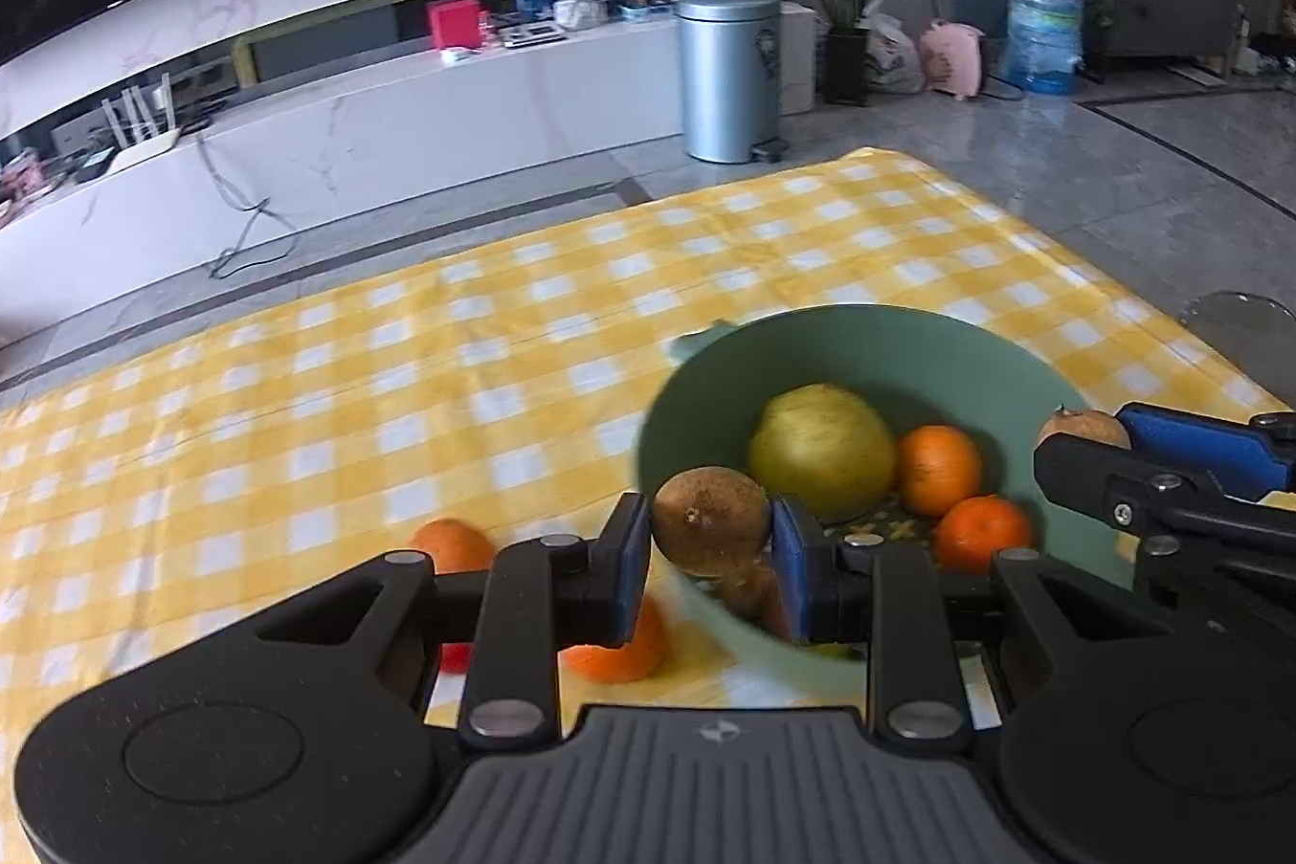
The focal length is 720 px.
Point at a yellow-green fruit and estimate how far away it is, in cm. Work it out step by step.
Location: (823, 447)
Opposite edges: (761, 416), (890, 486)
Span in the image = √((890 − 761)² + (486 − 416)²) = 147 px
Physical span ≈ 6.8 cm
Distance from the camera = focal length × physical span ÷ span in the image = 720 × 6.8 ÷ 147 = 33.3 cm
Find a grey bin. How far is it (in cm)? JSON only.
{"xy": [727, 28], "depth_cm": 151.0}
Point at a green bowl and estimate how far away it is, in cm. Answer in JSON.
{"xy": [919, 365], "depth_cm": 35.4}
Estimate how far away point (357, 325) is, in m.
0.49
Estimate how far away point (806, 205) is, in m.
0.61
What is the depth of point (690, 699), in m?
0.27
